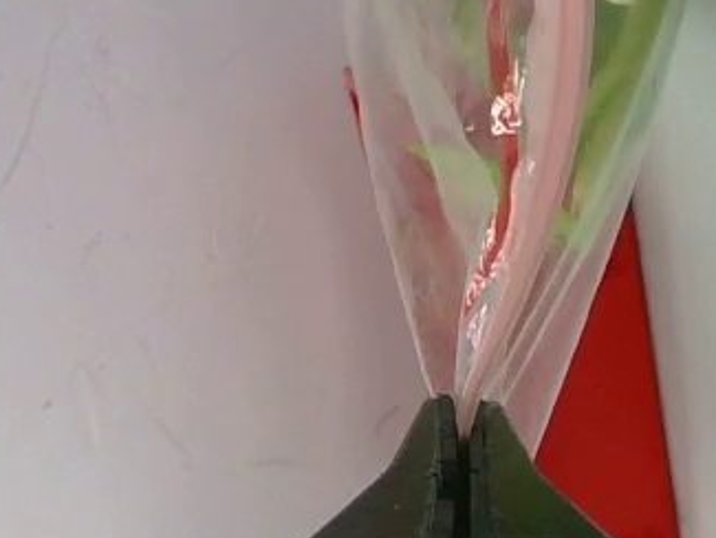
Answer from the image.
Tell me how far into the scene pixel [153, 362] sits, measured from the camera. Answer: Around 0.648 meters.
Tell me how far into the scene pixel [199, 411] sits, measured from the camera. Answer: Around 0.671 meters.
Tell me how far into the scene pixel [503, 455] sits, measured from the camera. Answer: Around 0.109 meters.
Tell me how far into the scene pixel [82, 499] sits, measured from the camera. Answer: Around 0.684 meters.
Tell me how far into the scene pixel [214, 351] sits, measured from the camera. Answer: Around 0.653 meters.
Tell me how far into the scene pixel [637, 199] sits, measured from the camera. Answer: Around 0.337 meters.
